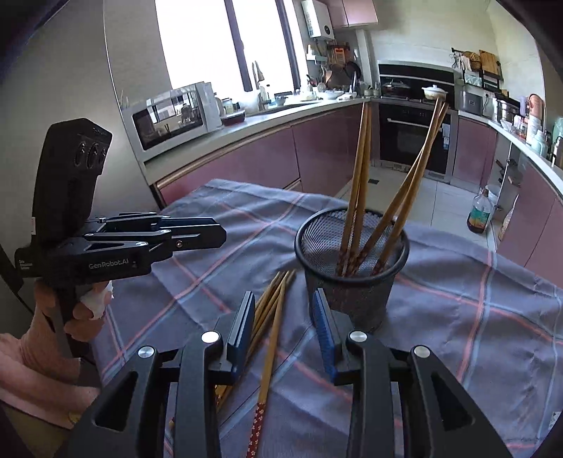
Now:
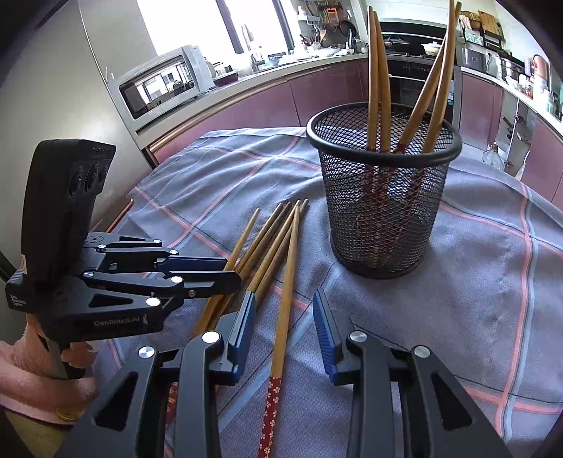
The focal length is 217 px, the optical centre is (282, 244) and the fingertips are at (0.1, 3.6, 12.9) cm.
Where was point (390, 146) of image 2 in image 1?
[359, 247]
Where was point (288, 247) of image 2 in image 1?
[276, 311]
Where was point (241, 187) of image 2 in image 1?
[242, 251]
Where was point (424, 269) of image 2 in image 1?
[379, 334]
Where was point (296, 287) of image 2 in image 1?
[280, 342]
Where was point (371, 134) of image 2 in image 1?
[345, 237]
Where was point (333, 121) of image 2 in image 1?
[316, 227]
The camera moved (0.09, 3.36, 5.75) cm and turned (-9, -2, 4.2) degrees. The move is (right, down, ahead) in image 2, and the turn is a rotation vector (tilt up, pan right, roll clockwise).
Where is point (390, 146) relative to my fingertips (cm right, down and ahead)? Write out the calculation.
Same point in image 1: (359, 247)
Lens distortion: too large to triangulate
Estimated depth ≈ 12.1 cm
Right of the camera ≈ 7.2 cm
Down from the camera ≈ -6.6 cm
Offset = (right, down, depth) - fingertips = (7.2, -6.6, 12.1) - (0.1, 3.6, 12.9) = (7.1, -10.2, -0.8) cm
Would closing now pinch that exact spot? no
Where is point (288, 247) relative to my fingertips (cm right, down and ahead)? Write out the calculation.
Same point in image 1: (276, 311)
Lens distortion: too large to triangulate
Estimated depth ≈ 18.0 cm
Right of the camera = (x - centre x) · depth / focal length = (288 - 282) · 18.0 / 217 = 0.5 cm
Down from the camera = (y - centre y) · depth / focal length = (247 - 244) · 18.0 / 217 = 0.2 cm
Offset = (right, down, depth) - fingertips = (0.5, 0.2, 18.0) - (0.1, 3.6, 12.9) = (0.4, -3.4, 5.1) cm
Would closing now pinch that exact spot? no
